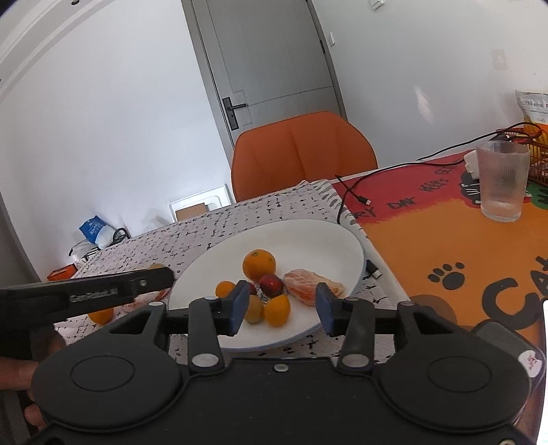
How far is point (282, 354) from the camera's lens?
0.193m

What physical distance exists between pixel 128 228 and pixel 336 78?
195.2 cm

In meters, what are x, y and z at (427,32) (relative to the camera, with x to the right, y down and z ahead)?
(0.468, -0.618, 0.535)

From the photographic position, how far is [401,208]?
371 millimetres

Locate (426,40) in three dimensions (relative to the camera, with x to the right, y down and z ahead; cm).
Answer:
(47.2, -60.5, 56.5)

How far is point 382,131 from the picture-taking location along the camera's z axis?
118.2 cm

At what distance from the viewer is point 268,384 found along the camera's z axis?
0.049 metres

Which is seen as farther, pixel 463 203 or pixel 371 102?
pixel 371 102

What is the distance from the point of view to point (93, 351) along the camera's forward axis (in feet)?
0.160

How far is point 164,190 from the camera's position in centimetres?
174.1

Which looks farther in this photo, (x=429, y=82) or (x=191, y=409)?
(x=429, y=82)

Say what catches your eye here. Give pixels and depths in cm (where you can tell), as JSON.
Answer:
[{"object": "red fruit", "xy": [271, 285], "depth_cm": 24.5}, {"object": "ribbed glass", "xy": [502, 181]}, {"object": "black cable", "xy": [358, 197]}]

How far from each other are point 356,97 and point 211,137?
0.978 m

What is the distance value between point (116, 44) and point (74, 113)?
64.8cm

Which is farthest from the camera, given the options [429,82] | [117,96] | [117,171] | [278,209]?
[117,171]

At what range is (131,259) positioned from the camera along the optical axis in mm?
464

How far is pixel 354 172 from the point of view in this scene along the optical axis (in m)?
0.790

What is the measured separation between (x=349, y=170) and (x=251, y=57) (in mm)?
1216
